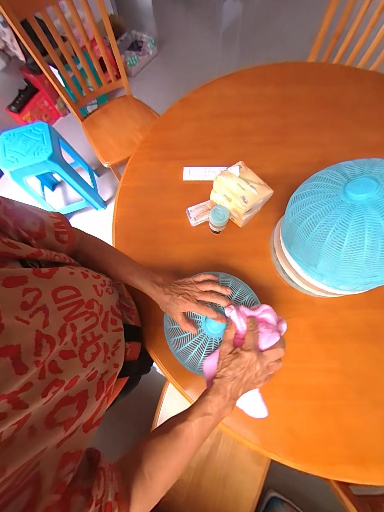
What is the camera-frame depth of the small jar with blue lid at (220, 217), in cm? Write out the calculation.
Edges: (217, 205), (217, 234)
True size across the line of sight ≈ 7.6 cm
Size in the image = 234 - 205 = 29 px
Focal length ≈ 190 px
Depth = focal length · true size / size in the image = 190 · 7.6 / 29 = 49.8 cm
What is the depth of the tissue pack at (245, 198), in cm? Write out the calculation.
Edges: (216, 175), (257, 213)
True size across the line of sight ≈ 14.9 cm
Size in the image = √((257 - 216)² + (213 - 175)²) = 56 px
Depth = focal length · true size / size in the image = 190 · 14.9 / 56 = 50.6 cm
